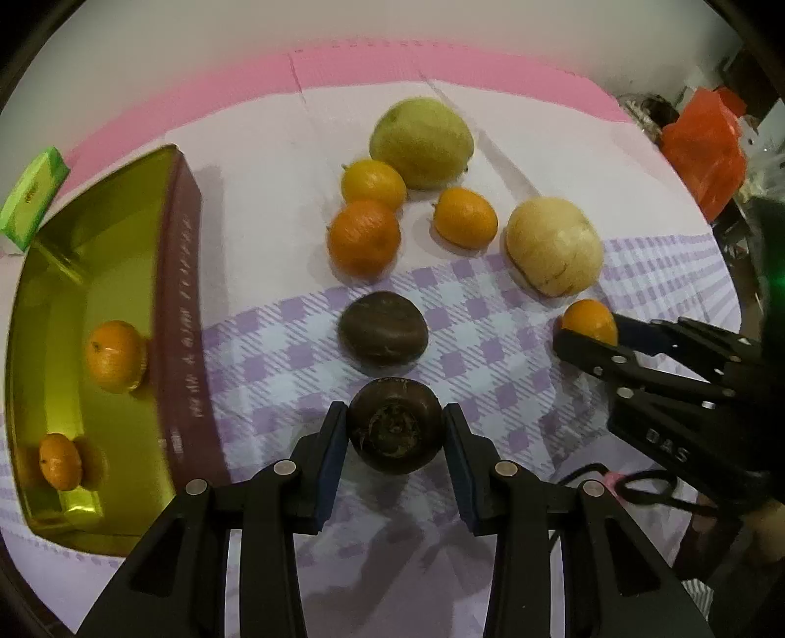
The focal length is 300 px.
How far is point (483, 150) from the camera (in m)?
0.22
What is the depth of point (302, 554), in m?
0.12
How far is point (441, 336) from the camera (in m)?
0.16
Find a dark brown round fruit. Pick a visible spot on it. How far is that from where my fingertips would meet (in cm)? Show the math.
Where the fingertips would meet: at (393, 411), depth ≈ 13.1 cm
Dark brown round fruit: at (393, 419), depth ≈ 10.6 cm
Ahead = object depth - fingertip depth = 10.6 - 13.1 = -2.5 cm
Right of the fingertips ≈ 0.0 cm
Down from the fingertips ≈ -0.4 cm
Total distance = sqrt(ahead^2 + right^2 + down^2) = sqrt((-2.5)^2 + 0.0^2 + (-0.4)^2) = 2.5 cm
